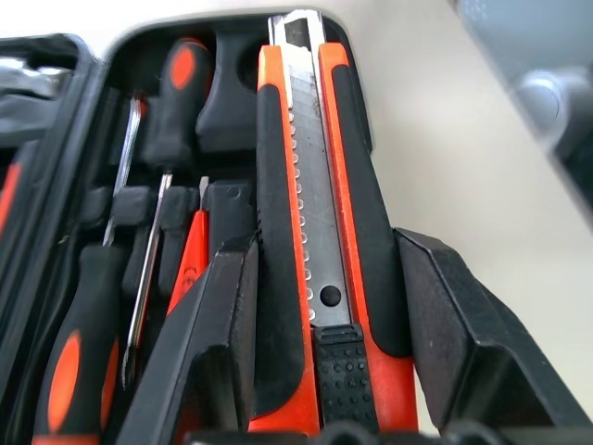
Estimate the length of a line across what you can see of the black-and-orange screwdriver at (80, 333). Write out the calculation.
Physical span ~ 2.2 cm
Edges: (60, 329), (117, 341)
Apparent span = sqrt((117 - 60)**2 + (341 - 329)**2) = 58 px
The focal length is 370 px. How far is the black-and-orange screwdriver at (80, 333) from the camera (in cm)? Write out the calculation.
Depth = focal length * physical span / apparent span = 370 * 2.2 / 58 = 14.0 cm
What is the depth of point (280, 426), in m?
0.070
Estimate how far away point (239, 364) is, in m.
0.061
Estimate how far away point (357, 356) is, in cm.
8.0
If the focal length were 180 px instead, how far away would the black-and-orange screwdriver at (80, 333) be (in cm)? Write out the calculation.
Depth = focal length * physical span / apparent span = 180 * 2.2 / 58 = 6.8 cm
